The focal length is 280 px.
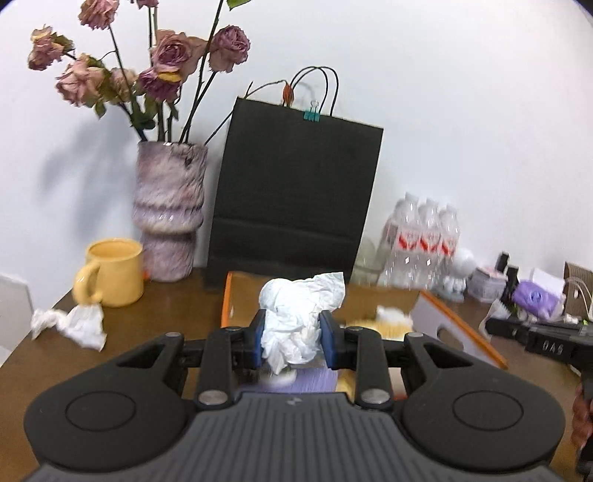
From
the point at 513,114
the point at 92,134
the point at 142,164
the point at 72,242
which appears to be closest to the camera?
the point at 142,164

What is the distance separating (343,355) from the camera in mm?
95

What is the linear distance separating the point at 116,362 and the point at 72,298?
1.299ft

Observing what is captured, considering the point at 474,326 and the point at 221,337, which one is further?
the point at 474,326

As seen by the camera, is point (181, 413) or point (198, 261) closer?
point (181, 413)

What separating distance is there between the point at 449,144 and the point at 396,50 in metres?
0.259

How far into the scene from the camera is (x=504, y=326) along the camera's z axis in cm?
18.9

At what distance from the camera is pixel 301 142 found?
428 mm

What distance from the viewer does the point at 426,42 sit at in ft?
1.551

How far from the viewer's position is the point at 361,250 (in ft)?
1.944

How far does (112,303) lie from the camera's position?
0.345 m

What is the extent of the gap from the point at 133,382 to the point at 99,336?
0.294 meters

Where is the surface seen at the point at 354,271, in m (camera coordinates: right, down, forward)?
(0.125, 0.049, 0.575)

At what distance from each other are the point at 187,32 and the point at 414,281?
2.523 feet

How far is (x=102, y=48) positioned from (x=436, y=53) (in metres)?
0.783

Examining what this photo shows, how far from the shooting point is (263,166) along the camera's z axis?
428 millimetres

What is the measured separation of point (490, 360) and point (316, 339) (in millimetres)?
302

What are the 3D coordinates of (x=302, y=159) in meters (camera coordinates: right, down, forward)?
(0.013, -0.145, 0.434)

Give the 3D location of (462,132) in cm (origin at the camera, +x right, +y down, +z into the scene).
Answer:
(42.3, -29.3, 56.0)

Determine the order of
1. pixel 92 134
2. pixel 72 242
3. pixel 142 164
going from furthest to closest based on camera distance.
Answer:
pixel 72 242 → pixel 92 134 → pixel 142 164

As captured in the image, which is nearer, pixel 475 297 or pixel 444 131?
pixel 444 131

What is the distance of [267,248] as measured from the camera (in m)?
0.465

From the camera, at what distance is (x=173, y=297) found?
416 mm
